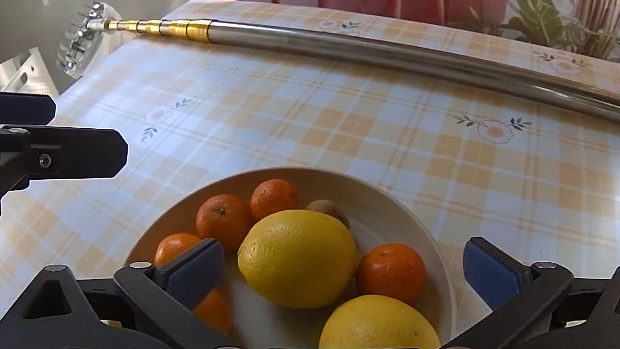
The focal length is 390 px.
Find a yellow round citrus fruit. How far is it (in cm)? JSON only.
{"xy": [296, 258], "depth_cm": 18.5}
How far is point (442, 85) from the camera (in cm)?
37.1
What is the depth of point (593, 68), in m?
0.392
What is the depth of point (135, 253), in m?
0.218
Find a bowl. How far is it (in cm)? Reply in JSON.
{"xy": [264, 326], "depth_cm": 20.7}
